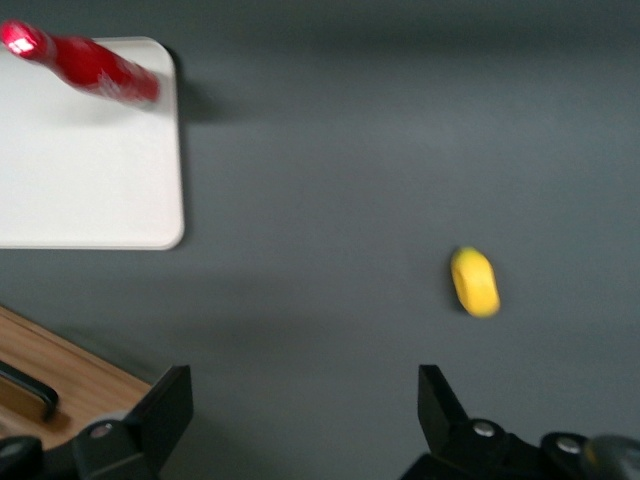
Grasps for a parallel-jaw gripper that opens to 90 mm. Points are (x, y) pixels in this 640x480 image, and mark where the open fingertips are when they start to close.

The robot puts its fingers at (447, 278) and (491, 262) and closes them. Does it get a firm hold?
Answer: Yes

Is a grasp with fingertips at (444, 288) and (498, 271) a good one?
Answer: Yes

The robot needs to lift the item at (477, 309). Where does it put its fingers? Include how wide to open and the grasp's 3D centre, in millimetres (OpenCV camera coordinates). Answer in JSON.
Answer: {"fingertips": [[446, 287], [496, 276]], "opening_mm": 64, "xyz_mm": [188, 53, 490]}

